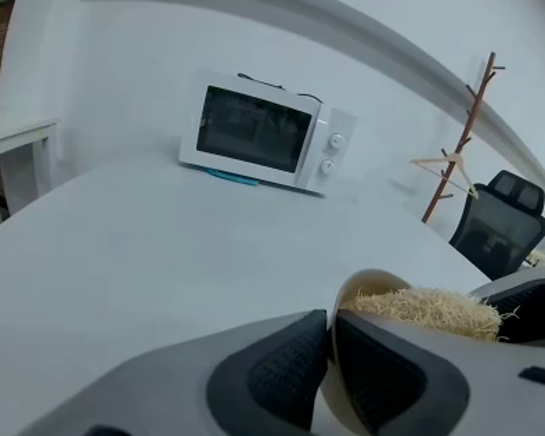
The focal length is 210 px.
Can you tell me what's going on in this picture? A gripper holds a pale, rounded container with straw-coloured shredded material at a white table, with a white microwave, a wooden coat stand and a black office chair beyond.
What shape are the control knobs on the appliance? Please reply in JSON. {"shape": "round"}
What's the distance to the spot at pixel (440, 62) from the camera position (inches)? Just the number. 25.0
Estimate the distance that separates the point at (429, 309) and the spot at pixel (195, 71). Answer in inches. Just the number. 23.5
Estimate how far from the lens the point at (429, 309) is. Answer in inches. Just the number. 3.0
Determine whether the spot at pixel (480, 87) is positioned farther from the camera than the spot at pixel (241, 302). yes
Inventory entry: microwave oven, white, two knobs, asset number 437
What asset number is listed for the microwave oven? Asset number 437
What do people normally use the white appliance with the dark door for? It is a microwave, used for heating food.
